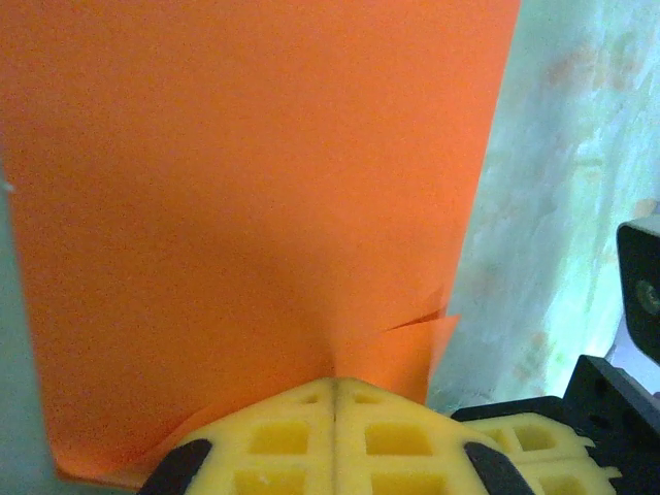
Q: closer one? the spot at pixel (x=541, y=89) / the spot at pixel (x=163, y=441)
A: spot at pixel (x=163, y=441)
Q: Find the distance between the spot at pixel (x=586, y=67) and the camera. (Unit: centimetres)
A: 16.2
Q: Depth reading at the spot at pixel (x=11, y=120)? (Unit: centimetres)
A: 4.1
Q: How far off is the spot at pixel (x=322, y=321) from whoever took this picture? (Unit: centimetres)
A: 8.6
Q: Say which is nearer to the lens: the spot at pixel (x=212, y=236) or the spot at pixel (x=341, y=319).
A: spot at pixel (x=212, y=236)
